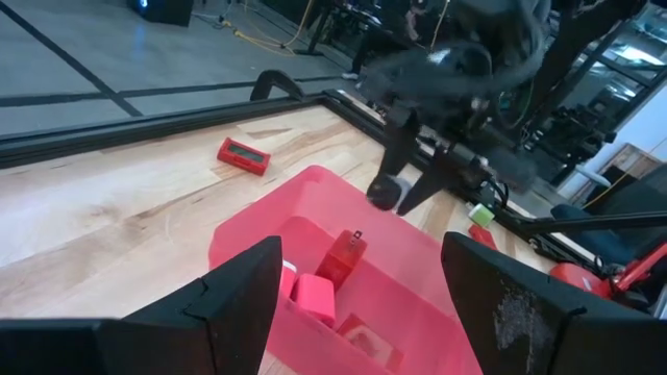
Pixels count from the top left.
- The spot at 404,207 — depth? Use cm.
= 31.8
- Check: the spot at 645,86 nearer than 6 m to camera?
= yes
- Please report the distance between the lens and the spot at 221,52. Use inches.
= 135.2
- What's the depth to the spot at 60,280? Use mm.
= 229
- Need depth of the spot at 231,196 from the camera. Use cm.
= 38.0
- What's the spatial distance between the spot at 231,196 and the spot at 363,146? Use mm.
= 356
